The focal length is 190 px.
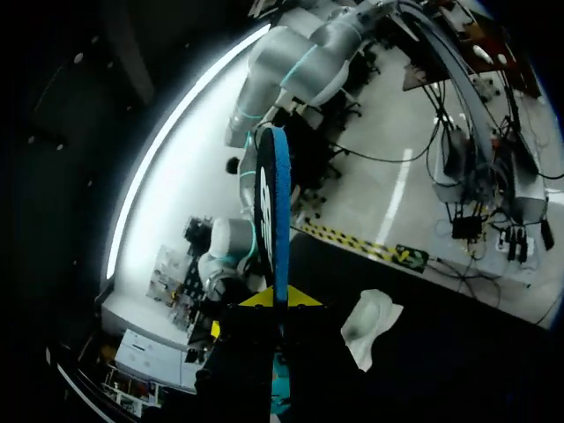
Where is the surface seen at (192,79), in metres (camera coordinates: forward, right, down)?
(2.139, -1.451, -2.203)

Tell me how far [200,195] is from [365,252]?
8.516ft

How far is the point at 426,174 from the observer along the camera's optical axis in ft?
3.81

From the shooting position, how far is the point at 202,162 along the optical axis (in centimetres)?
282.7

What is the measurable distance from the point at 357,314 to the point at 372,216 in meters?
1.36

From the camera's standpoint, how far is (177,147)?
2649 mm

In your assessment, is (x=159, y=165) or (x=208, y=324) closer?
(x=159, y=165)

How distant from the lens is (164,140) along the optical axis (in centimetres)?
255.0

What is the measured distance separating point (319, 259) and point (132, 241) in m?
3.40

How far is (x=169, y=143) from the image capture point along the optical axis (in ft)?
8.50

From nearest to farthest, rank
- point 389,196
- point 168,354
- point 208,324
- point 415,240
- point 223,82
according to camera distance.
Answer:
point 415,240 < point 389,196 < point 168,354 < point 223,82 < point 208,324

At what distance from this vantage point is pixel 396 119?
1761 mm

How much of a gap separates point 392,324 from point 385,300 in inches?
3.42

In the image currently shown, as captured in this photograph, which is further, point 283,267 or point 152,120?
point 152,120

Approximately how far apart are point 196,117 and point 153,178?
1.28 m

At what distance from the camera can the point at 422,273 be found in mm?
899

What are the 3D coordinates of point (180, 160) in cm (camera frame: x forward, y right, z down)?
(269.6, -171.9, -93.2)

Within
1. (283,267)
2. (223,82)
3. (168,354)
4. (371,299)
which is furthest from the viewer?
(223,82)

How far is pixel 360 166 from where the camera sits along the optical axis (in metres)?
2.03

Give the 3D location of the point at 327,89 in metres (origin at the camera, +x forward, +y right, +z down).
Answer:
(0.270, 0.080, -0.227)

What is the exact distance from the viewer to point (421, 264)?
93.5cm

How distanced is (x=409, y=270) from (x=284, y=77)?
1.28 meters

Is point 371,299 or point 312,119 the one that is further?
point 312,119
